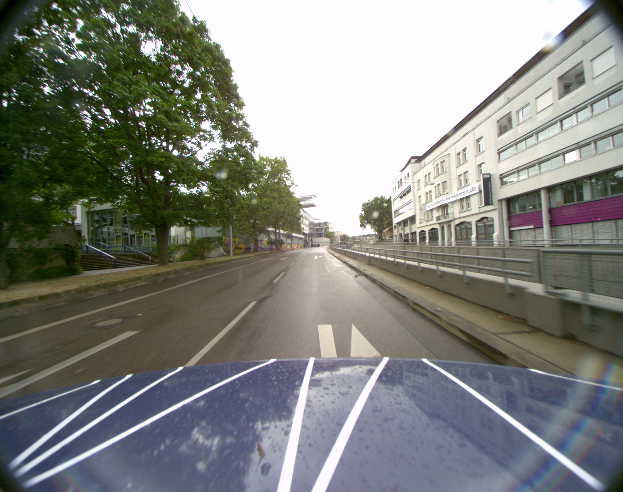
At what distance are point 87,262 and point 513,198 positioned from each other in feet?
149

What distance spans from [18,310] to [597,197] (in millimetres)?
34678

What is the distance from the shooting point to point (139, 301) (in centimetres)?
719

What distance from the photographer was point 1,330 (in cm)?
489

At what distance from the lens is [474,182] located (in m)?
30.2

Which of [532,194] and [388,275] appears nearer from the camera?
[388,275]

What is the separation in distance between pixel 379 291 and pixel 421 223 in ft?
143

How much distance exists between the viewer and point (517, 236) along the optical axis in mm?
25398

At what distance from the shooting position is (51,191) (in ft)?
28.1

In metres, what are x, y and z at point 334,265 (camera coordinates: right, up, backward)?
(1.56, -1.22, -15.33)

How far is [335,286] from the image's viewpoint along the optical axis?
8.31 meters

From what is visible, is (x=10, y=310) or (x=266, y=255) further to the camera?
(x=266, y=255)

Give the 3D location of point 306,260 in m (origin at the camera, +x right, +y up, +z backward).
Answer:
(-0.56, -1.13, -20.79)

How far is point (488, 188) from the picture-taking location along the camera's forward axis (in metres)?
27.0

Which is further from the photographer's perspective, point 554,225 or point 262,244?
point 262,244

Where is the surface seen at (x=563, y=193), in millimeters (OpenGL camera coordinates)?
(23520, 5137, -20543)

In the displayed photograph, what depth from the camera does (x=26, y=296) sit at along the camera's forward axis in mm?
7089

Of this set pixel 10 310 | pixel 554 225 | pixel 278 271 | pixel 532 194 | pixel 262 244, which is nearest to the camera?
pixel 10 310

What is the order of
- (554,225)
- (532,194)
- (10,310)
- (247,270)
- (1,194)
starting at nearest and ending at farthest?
(10,310)
(1,194)
(247,270)
(554,225)
(532,194)

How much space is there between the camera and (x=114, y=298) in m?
7.78

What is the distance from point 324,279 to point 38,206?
10527 mm

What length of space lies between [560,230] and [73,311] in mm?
34085

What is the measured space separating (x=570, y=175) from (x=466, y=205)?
13.0 metres
